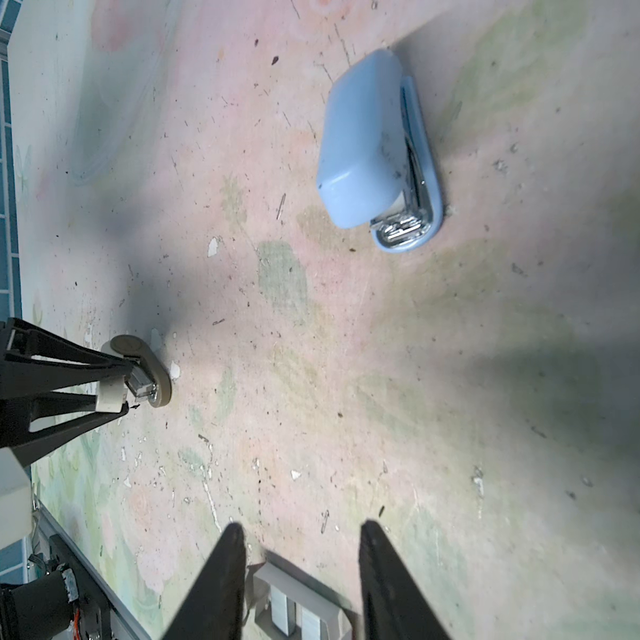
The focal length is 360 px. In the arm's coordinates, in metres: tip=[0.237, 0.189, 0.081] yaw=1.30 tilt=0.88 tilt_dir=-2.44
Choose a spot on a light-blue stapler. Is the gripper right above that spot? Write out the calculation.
Light-blue stapler: pixel (375, 150)
Where the gripper would land: (415, 468)
Offset right in the image ≈ 0.010 m (measured in the arm's xy plane; from this camera angle, the point appears left of the landing spot)
Offset up in the image ≈ 0.100 m
Image right, in the arm's axes = (cos(yaw), sin(yaw)) = (cos(1.30), sin(1.30)) = (0.267, 0.964)
Image up, in the arm's axes = (-sin(yaw), cos(yaw)) = (-0.964, 0.267)
Move = offset right · image right + offset up · image up = 0.010 · (0.267, 0.964) + 0.100 · (-0.964, 0.267) = (-0.094, 0.036) m
Target = tip + move = (0.237, 0.189) + (-0.094, 0.036) = (0.143, 0.225) m
Length of the move = √((-0.094)² + 0.036²) = 0.101 m
Lined up (within 0.02 m)? 0.101 ≥ 0.02, so no
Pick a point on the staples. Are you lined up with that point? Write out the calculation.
Staples: pixel (294, 607)
Where the gripper would land: (415, 468)
Offset right in the image ≈ -0.068 m
Offset up in the image ≈ -0.087 m
Image right, in the arm's axes = (cos(yaw), sin(yaw)) = (cos(1.30), sin(1.30)) = (0.267, 0.964)
Image up, in the arm's axes = (-sin(yaw), cos(yaw)) = (-0.964, 0.267)
Move = offset right · image right + offset up · image up = -0.068 · (0.267, 0.964) + (-0.087) · (-0.964, 0.267) = (0.066, -0.089) m
Target = tip + move = (0.237, 0.189) + (0.066, -0.089) = (0.303, 0.100) m
Length of the move = √(0.066² + (-0.089)²) = 0.111 m
Lined up (within 0.02 m)? 0.111 ≥ 0.02, so no
